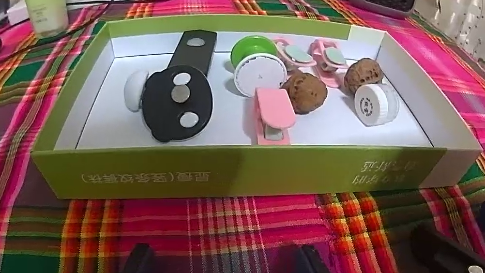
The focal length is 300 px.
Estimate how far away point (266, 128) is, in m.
0.152
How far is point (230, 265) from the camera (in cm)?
12.3
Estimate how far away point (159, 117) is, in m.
0.160
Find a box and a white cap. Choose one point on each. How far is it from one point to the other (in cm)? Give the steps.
Box: at (250, 175), depth ≈ 13.1 cm
White cap: at (134, 90), depth ≈ 16.6 cm
Offset in the image plane ≈ 8.1 cm
Depth offset = 16.6 − 13.1 = 3.5 cm
Distance = √(offset in the image plane² + depth offset²) = √(8.1² + 3.5²) = 8.8 cm
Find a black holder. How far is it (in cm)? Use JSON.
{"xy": [179, 102], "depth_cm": 15.5}
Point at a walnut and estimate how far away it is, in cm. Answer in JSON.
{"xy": [305, 94], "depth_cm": 16.7}
